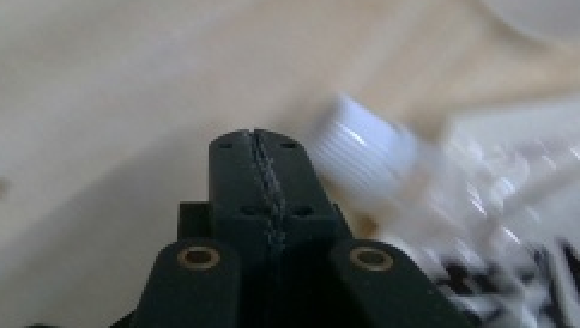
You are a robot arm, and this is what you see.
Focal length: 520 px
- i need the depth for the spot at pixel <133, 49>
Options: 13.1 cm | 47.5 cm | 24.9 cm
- 13.1 cm
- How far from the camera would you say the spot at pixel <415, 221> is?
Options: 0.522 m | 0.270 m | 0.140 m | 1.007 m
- 0.140 m
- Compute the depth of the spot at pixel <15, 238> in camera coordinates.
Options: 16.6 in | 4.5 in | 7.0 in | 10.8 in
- 4.5 in
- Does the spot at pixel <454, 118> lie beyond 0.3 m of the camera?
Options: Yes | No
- No
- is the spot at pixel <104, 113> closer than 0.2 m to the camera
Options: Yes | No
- Yes
